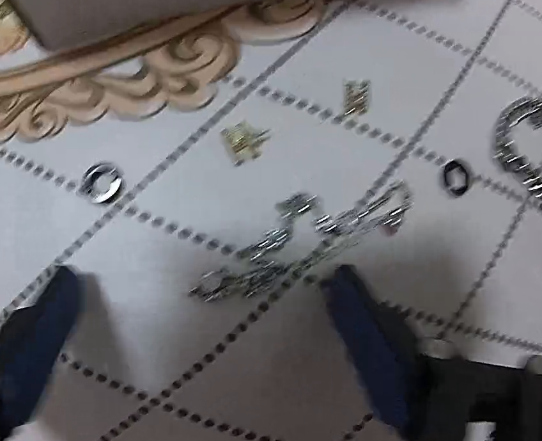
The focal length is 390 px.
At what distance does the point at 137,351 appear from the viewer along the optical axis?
0.116 meters

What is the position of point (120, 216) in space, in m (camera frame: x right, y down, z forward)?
(-0.049, -0.001, 0.121)

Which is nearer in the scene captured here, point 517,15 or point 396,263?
point 396,263

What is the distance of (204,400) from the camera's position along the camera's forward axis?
11.7 cm

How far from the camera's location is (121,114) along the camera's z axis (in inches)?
4.96

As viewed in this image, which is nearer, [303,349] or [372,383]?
[372,383]

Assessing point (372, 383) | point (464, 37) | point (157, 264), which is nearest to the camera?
point (372, 383)

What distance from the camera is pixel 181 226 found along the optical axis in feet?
0.406

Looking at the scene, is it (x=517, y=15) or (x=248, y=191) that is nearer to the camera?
(x=248, y=191)

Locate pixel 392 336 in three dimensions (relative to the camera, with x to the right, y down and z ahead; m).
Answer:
(0.030, 0.028, 0.088)

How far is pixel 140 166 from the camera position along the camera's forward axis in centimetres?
12.5

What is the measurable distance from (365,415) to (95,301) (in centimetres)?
9.9

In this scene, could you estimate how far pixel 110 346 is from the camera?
0.379 feet

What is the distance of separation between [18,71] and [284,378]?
15.0 centimetres

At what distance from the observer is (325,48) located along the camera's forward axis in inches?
5.48

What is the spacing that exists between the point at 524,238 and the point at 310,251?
9.4 centimetres

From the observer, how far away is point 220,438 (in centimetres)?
11.6

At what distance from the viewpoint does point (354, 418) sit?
0.122 meters

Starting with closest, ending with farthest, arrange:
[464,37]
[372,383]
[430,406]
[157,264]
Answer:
1. [430,406]
2. [372,383]
3. [157,264]
4. [464,37]

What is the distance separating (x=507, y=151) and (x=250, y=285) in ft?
0.388

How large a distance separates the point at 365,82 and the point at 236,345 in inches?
4.07

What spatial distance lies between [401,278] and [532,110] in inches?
4.11

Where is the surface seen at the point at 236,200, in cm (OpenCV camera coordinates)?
(-1.1, -0.7, 12.7)
